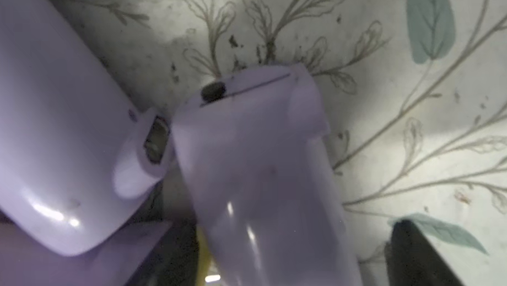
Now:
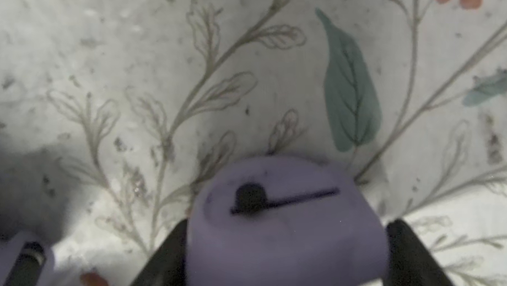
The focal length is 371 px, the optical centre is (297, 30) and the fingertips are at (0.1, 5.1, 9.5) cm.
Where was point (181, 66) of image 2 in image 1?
out of view
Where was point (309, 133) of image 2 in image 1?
[390, 44]
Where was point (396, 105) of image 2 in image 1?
[470, 23]
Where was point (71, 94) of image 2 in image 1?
out of view
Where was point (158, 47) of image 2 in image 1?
out of view
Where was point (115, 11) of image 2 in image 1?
out of view
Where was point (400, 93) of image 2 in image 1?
[474, 12]
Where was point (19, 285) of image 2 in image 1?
[157, 138]
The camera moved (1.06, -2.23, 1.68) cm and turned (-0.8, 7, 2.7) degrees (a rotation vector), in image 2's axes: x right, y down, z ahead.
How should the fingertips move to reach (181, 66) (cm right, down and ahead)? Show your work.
Same point in image 1: out of view, so can't triangulate
Depth ≈ 8.3 cm
Right of the camera = (x − centre x) × depth / focal length = (181 − 297) × 8.3 / 371 = -2.6 cm
Down from the camera = (y − centre y) × depth / focal length = (66 − 30) × 8.3 / 371 = 0.8 cm
Offset = (right, down, depth) − fingertips = (-2.6, 0.8, 8.3) − (0.1, 5.1, 9.5) = (-2.7, -4.3, -1.2) cm
Is that point where the fingertips would close? no
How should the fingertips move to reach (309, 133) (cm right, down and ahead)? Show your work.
Same point in image 1: (390, 44)
Lens distortion: small
With the camera's turn undone = (390, 44) rotated by (0.8, -7, -2.7) degrees = (343, 35)
Disparity in y = 35 − 133 = -98 px
Pixels from centre = 35 − 30 = 5 px
Depth = (focal length × move down − pixels from centre × move ahead) / disparity = (371 × (-2.23) − 5 × 1.68) / (-98) = (-827.33 − 8.4) / (-98) = -835.73 / (-98) = 8.5 cm
Right of the camera ≈ 0.3 cm
Down from the camera ≈ 2.2 cm
Offset = (right, down, depth) − fingertips = (0.3, 2.2, 8.5) − (0.1, 5.1, 9.5) = (0.2, -2.9, -1.0) cm
Is that point where the fingertips would close? no
